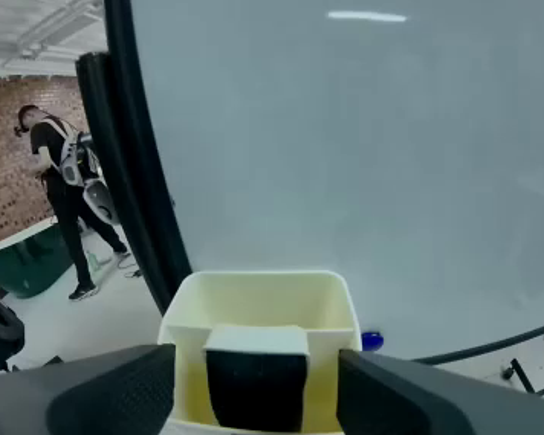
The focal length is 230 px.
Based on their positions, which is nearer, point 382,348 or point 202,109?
point 202,109

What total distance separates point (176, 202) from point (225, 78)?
0.293 feet

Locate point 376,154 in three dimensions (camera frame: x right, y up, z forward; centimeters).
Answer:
(6.6, 4.0, 13.9)

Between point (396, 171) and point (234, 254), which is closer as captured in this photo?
point (396, 171)

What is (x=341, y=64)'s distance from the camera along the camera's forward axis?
11.8 centimetres

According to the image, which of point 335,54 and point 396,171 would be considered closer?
point 335,54

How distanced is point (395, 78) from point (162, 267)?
20.8cm

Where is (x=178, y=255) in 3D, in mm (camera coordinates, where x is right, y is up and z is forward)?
(-74, -30, 172)

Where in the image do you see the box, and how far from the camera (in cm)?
[257,302], 18.0 cm

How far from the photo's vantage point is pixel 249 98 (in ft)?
0.423

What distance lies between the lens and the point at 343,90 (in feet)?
0.409

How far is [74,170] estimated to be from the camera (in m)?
1.532

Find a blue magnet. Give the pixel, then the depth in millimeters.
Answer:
(372, 339), 201 millimeters

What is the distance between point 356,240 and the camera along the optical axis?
16.5 cm

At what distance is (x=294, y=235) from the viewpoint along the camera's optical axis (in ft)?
0.545

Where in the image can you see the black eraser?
(257, 379)

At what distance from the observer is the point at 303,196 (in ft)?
0.503

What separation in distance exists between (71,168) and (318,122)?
2.216 metres

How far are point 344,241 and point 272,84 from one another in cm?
11.5

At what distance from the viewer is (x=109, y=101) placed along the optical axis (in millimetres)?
119
